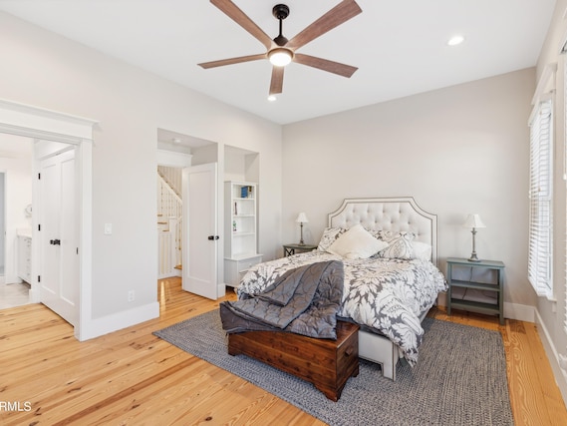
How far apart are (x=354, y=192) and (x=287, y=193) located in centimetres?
132

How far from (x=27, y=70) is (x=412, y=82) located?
422 centimetres

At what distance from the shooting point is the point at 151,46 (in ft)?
9.33

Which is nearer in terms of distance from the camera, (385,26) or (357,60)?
(385,26)

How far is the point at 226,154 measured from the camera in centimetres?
500

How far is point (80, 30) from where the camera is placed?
8.47 ft

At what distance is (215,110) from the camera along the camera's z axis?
4196 millimetres

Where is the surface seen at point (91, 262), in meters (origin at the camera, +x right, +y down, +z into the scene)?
(-2.01, 0.52, 2.87)

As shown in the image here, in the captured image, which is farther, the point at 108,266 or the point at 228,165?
the point at 228,165

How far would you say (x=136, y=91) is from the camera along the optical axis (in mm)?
3240

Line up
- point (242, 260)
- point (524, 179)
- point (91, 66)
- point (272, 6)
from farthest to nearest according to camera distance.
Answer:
point (242, 260) > point (524, 179) > point (91, 66) > point (272, 6)

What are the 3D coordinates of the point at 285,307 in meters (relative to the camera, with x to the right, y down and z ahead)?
(0.01, 0.82, 2.46)

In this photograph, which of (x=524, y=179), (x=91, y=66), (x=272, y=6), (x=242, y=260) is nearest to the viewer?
(x=272, y=6)

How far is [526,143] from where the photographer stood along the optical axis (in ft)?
11.5

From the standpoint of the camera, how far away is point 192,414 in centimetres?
184

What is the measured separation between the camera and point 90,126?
2826mm

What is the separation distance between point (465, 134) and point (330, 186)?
202 cm

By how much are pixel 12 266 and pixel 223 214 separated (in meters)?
3.95

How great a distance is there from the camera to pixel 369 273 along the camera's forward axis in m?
2.78

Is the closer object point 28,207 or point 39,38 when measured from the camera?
point 39,38

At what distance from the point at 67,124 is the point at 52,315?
7.95 feet

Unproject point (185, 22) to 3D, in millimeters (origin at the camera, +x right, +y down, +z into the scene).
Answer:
(-876, -1699, 2494)

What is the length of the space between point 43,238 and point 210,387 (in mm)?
3397
